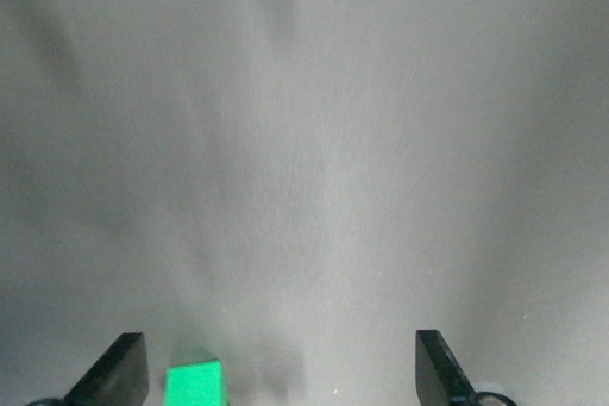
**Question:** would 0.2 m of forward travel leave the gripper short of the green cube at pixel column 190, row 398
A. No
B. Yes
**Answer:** A

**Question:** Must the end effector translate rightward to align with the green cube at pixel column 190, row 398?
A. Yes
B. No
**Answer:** B

